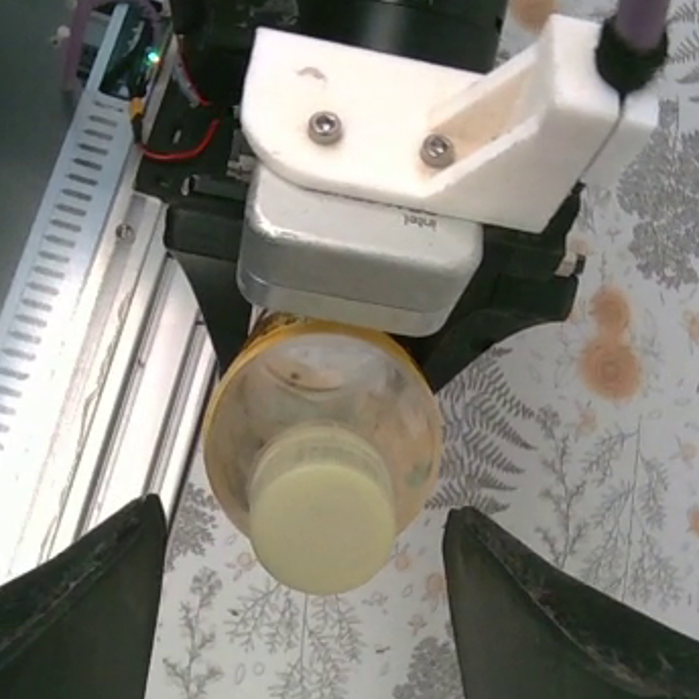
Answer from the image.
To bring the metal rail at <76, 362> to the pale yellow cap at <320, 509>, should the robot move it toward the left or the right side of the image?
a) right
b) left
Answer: a
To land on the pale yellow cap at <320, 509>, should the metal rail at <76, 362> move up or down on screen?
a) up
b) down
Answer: b
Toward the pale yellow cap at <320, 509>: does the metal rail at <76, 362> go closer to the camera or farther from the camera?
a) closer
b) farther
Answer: a
